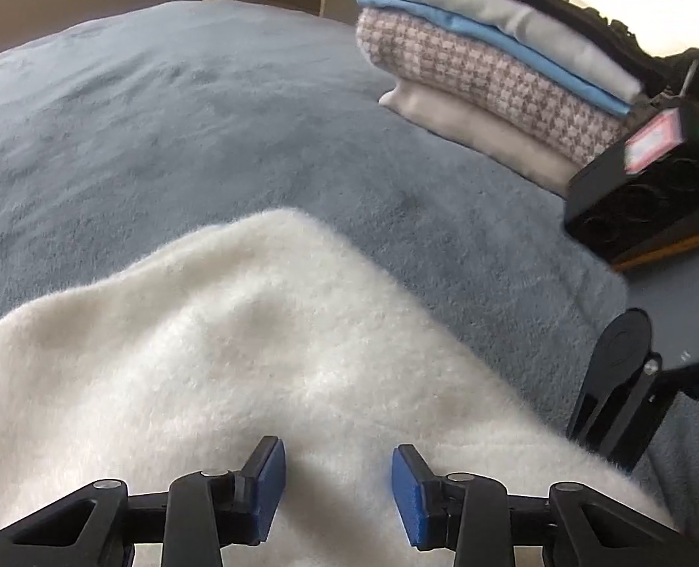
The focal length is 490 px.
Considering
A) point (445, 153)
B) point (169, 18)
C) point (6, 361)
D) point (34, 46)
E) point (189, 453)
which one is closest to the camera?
point (189, 453)

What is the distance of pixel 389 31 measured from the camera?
1.447 feet

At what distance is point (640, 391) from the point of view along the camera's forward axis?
162 millimetres

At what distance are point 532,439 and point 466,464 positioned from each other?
0.029 m

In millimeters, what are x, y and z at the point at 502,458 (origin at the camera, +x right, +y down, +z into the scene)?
(52, 57, 151)

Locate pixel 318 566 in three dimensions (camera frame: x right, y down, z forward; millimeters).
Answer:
(-9, 82, 127)

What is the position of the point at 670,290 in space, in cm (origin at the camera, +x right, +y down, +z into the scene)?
(13.1, -0.1, 17.1)

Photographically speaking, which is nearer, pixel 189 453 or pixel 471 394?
pixel 189 453

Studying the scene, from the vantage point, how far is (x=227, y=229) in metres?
0.240

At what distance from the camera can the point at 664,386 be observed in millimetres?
158

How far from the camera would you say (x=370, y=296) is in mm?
208

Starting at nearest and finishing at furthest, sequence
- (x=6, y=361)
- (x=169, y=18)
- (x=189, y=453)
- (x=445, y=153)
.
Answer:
(x=189, y=453)
(x=6, y=361)
(x=445, y=153)
(x=169, y=18)

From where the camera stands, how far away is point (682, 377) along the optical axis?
0.486ft

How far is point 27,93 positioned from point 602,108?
0.596 meters

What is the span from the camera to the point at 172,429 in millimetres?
157

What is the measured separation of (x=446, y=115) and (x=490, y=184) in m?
0.102

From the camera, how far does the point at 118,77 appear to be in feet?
1.614

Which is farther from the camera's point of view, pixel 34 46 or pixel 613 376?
pixel 34 46

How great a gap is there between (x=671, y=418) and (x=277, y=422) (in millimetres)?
247

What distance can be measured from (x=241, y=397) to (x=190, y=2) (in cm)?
88.8

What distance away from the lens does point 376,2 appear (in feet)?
1.425

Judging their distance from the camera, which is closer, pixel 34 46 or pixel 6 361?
pixel 6 361

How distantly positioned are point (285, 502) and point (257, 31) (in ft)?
2.292
